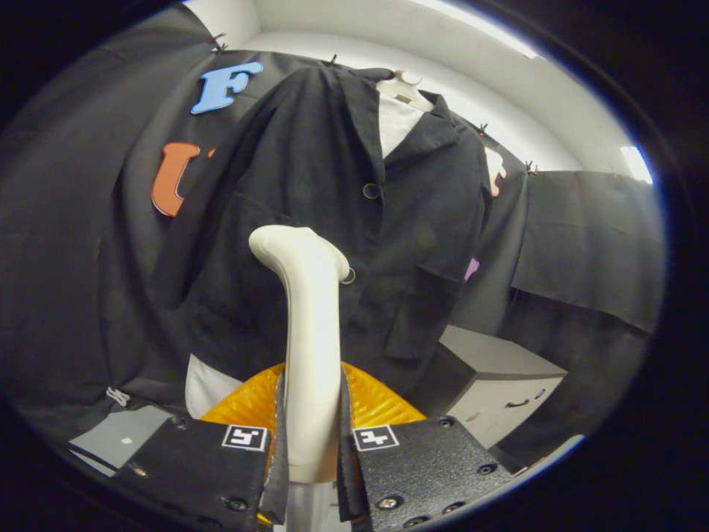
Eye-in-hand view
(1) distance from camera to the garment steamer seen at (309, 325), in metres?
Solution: Roughly 0.128m
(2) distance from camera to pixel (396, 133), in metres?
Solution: Roughly 0.311m
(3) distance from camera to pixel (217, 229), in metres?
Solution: Roughly 0.258m
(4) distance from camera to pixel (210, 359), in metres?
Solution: Roughly 0.238m
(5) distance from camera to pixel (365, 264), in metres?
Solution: Roughly 0.289m
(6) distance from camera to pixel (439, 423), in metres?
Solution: Roughly 0.066m
